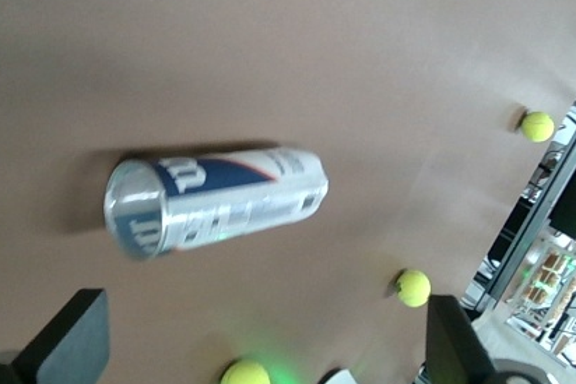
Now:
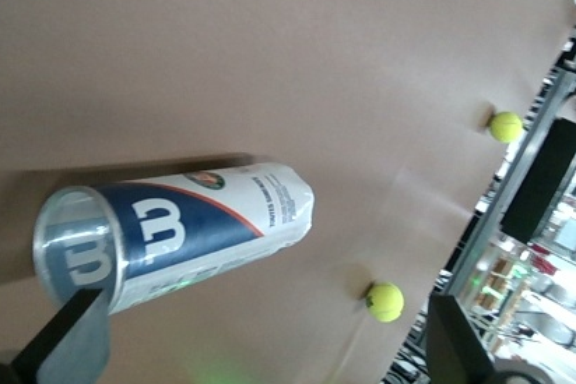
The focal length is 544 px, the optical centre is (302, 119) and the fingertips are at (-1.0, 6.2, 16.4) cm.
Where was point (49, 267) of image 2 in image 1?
[116, 223]
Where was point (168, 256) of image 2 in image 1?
[203, 227]
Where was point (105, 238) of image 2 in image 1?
[155, 206]
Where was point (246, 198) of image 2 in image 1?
[268, 180]
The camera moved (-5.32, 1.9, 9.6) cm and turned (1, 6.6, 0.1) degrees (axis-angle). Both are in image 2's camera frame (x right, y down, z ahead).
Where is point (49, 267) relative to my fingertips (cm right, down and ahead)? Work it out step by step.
Same point in image 1: (116, 223)
Lens distortion: too large to triangulate
Estimated depth ≈ 29.8 cm
Right of the camera ≈ -14.0 cm
Down from the camera ≈ 8.2 cm
From the fingertips = (right, down, depth) − fingertips = (-14.0, 8.2, 29.8) − (-1.0, 6.2, 16.4) = (-13.0, 2.0, 13.4) cm
If I closed now, would that point be between the fingertips? no
